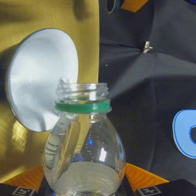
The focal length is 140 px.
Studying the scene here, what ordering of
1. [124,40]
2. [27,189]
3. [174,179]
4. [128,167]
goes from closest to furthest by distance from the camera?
1. [27,189]
2. [128,167]
3. [174,179]
4. [124,40]

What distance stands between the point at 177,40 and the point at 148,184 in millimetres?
715

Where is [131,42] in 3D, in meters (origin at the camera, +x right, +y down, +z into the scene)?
(0.174, -0.322, 0.605)

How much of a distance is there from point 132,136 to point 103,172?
0.513 m

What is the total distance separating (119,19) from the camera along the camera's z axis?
26.03 inches

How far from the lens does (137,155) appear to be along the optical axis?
1.516 feet

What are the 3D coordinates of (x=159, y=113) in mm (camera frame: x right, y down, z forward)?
(313, 79, 611)

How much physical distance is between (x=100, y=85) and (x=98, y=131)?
0.109 feet

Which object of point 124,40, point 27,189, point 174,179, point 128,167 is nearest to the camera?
point 27,189

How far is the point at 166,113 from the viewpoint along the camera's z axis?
1.957ft

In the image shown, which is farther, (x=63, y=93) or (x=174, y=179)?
(x=174, y=179)

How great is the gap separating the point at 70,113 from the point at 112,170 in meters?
0.054

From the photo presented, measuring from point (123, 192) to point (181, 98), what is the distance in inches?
29.33

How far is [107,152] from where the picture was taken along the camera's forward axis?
7.9 centimetres

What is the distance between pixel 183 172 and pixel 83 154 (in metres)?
0.516

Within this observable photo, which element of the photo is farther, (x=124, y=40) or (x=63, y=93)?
(x=124, y=40)

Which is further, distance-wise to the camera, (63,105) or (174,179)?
(174,179)

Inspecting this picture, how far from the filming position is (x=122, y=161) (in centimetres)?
8.6

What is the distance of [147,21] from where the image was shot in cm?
59.9

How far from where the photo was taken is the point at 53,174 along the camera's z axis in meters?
0.075

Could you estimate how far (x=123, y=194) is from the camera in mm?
73

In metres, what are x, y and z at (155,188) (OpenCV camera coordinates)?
(0.042, 0.067, 0.063)

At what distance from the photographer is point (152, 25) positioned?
0.582 metres
